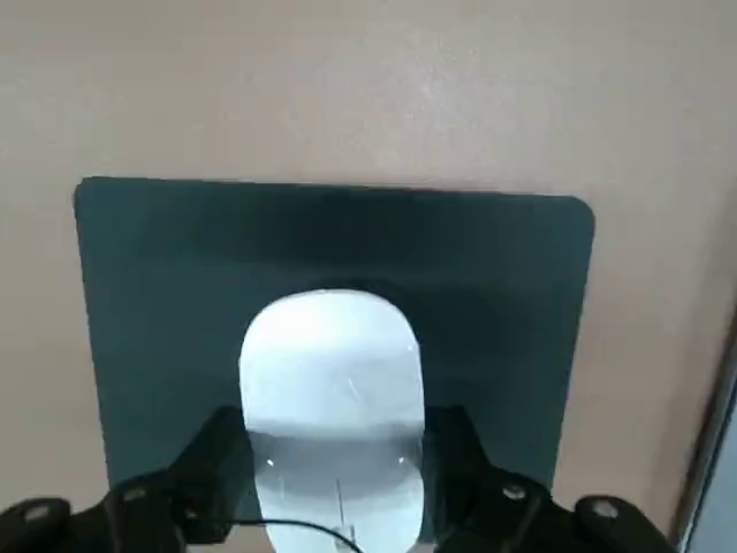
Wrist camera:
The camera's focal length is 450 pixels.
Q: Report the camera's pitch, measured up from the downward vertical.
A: 14°
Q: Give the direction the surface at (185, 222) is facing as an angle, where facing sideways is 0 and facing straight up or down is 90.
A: 89°
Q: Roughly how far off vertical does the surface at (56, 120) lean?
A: 90°
